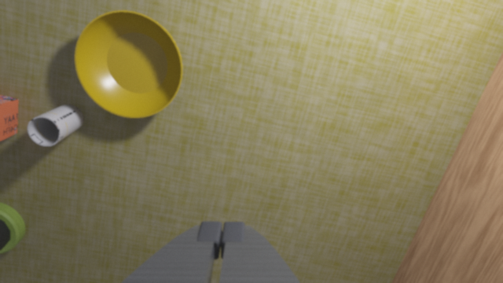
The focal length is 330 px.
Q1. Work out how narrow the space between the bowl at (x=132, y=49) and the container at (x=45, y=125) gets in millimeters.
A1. 45 millimetres

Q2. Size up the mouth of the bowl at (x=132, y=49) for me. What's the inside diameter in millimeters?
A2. 135 millimetres

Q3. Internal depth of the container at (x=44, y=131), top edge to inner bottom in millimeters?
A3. 64 millimetres

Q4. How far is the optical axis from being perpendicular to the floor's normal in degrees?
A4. 70 degrees

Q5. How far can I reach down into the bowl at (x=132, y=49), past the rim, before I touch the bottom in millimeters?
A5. 37 millimetres

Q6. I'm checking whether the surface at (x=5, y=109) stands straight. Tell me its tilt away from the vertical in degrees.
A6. 0 degrees

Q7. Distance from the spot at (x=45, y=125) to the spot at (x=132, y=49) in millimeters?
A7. 162 millimetres

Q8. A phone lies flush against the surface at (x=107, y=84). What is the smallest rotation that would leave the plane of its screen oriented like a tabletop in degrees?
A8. 43 degrees

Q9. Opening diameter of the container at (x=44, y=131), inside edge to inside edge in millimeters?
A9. 38 millimetres

